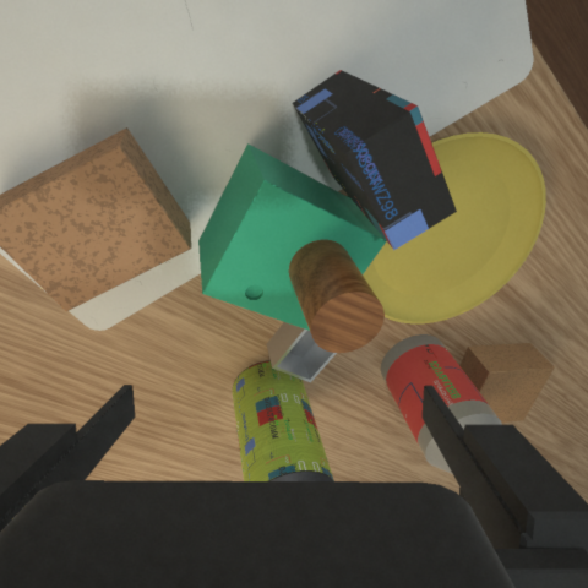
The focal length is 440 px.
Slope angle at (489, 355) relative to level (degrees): 90 deg
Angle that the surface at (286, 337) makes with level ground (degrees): 90 deg
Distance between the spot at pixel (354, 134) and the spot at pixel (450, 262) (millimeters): 213 mm
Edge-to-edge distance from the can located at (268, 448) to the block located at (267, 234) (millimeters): 83 mm
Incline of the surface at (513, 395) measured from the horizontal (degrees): 0 deg
